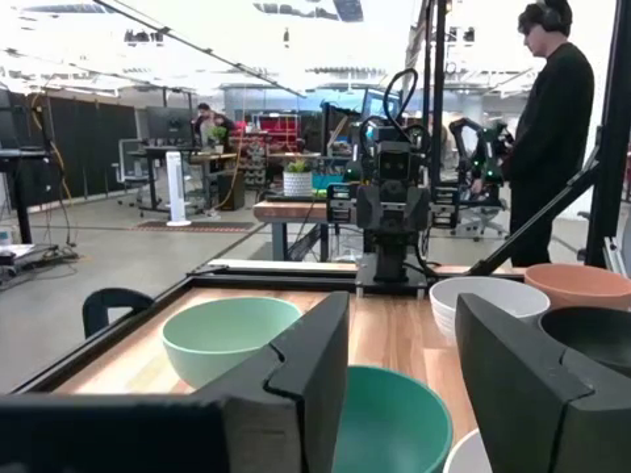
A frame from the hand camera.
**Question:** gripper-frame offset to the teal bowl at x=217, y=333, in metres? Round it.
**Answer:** 0.19 metres left; 0.22 metres down; 0.34 metres forward.

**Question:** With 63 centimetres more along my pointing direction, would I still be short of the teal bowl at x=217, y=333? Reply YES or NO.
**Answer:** NO.

